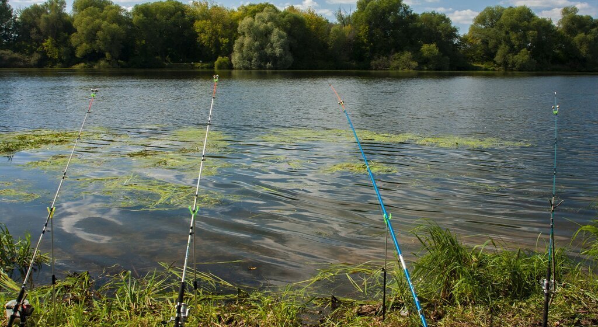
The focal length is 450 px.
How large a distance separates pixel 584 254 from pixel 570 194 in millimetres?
3242

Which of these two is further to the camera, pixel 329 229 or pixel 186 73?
pixel 186 73

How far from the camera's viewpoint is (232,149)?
13.1 m

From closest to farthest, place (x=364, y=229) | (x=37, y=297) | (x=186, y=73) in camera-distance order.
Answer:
(x=37, y=297), (x=364, y=229), (x=186, y=73)

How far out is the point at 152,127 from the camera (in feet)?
57.6

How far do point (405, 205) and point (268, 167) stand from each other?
3.92 metres

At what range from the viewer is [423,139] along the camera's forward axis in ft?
48.5

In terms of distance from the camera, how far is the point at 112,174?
9.99m

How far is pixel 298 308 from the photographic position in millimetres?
4414

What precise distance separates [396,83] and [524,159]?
3425 centimetres

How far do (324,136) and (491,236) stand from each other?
30.3ft

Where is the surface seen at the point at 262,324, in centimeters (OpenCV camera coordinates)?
(-32, 140, 395)

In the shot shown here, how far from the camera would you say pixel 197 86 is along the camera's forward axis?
38.7 meters

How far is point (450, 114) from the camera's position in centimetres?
2150

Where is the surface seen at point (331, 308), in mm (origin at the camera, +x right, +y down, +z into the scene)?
(318, 1423, 4445)

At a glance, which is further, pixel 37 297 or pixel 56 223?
pixel 56 223

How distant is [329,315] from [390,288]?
26.6 inches

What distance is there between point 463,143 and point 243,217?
911cm

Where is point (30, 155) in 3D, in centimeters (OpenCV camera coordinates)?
(-711, -22, 1198)

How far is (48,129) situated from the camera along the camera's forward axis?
16594 millimetres

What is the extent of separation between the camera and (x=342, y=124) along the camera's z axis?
59.7ft

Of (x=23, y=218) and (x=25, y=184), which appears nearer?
(x=23, y=218)

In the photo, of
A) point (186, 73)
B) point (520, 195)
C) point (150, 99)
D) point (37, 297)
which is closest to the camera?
point (37, 297)
